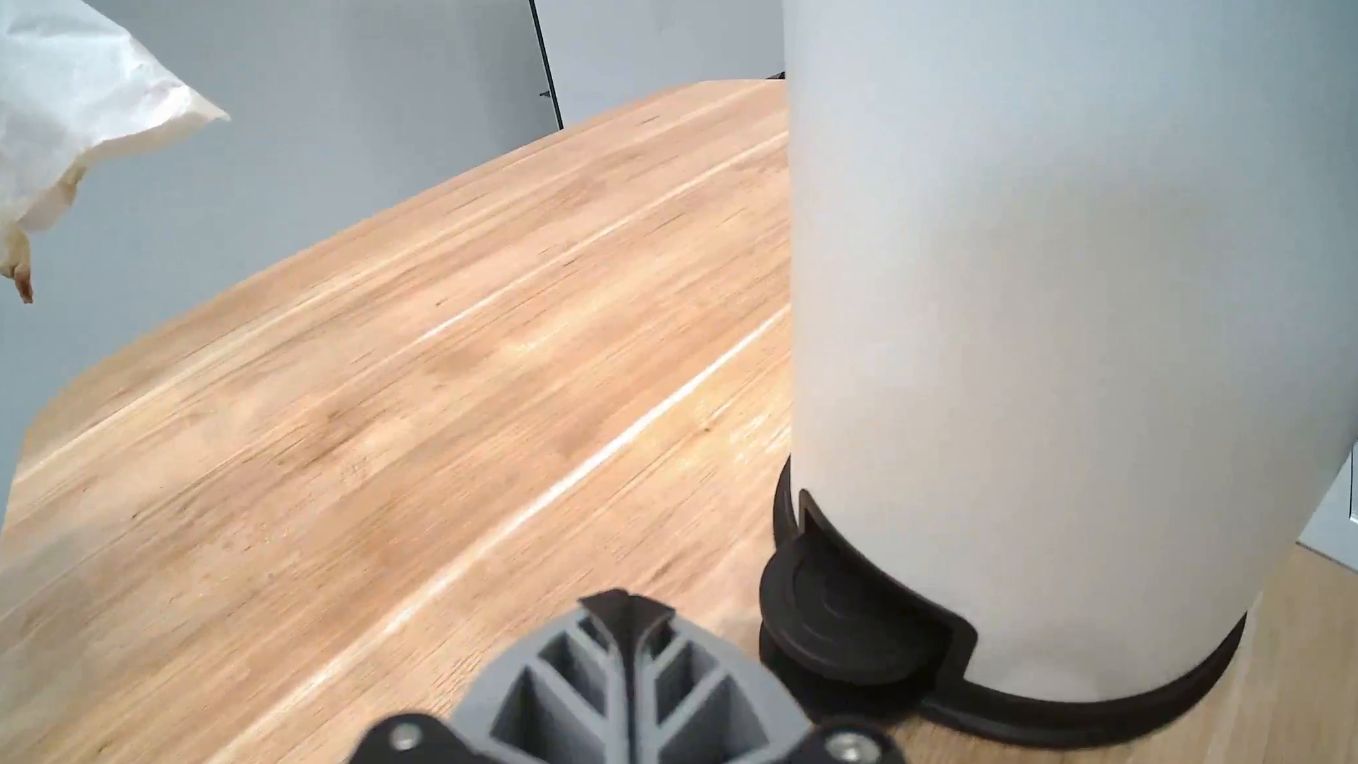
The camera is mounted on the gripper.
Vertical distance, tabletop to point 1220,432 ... 12.2 centimeters
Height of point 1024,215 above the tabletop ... 15.9 centimeters
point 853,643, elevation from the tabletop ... 3.8 centimeters
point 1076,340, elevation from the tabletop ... 13.8 centimeters
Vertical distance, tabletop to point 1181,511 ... 10.0 centimeters
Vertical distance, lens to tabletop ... 20.8 centimeters
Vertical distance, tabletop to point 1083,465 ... 11.0 centimeters
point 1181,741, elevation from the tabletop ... 0.0 centimeters
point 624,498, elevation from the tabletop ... 0.0 centimeters
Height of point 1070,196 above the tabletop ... 16.4 centimeters
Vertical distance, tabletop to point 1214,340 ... 14.2 centimeters
